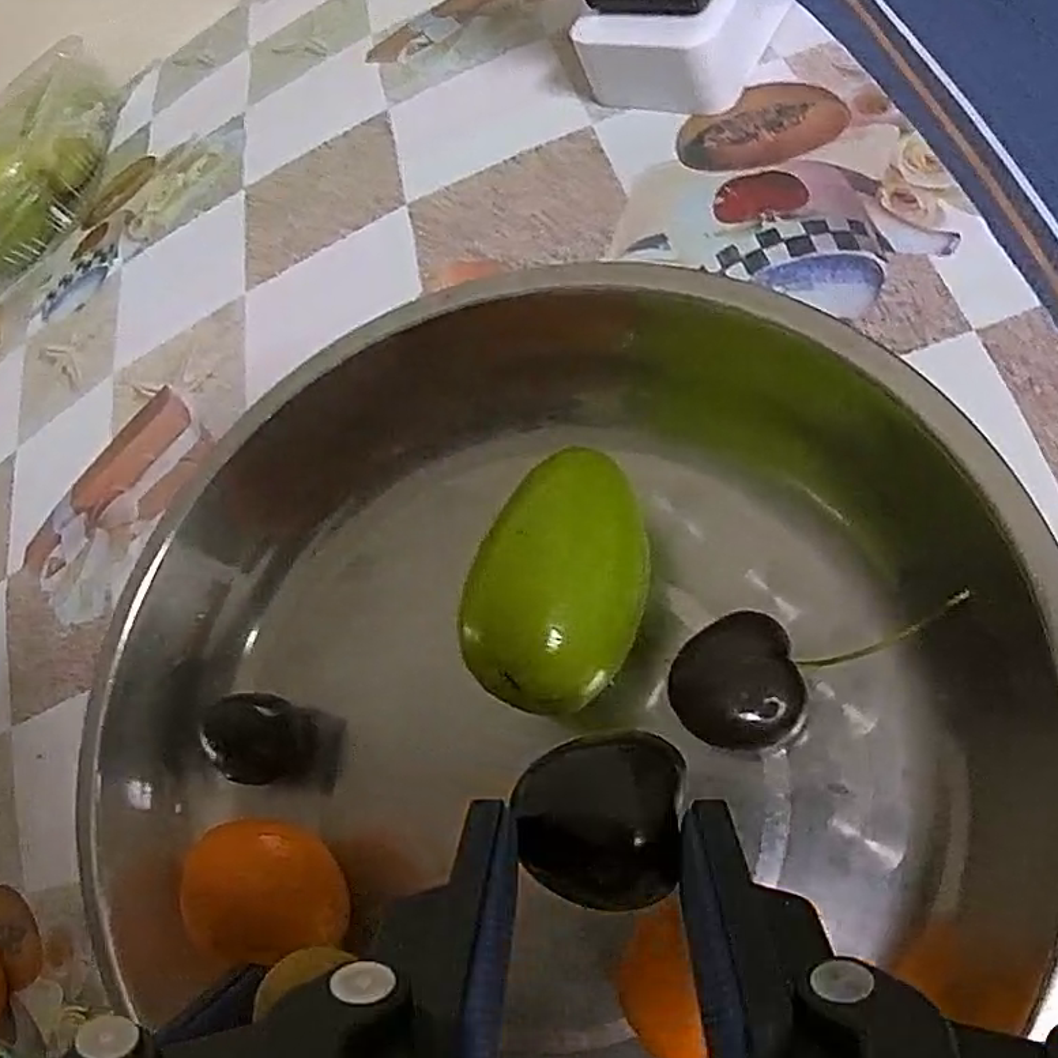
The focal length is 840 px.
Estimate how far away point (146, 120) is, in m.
0.343
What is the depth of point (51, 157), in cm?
30.5
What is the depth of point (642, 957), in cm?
14.6
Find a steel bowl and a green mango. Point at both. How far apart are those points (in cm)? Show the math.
Steel bowl: pixel (936, 804), depth ≈ 15.5 cm
Green mango: pixel (558, 582), depth ≈ 16.0 cm
Offset across the image ≈ 8.8 cm
Depth offset = 16.0 - 15.5 = 0.5 cm
Straight-line distance = sqrt(offset across the image^2 + depth offset^2) = sqrt(8.8^2 + 0.5^2) = 8.8 cm
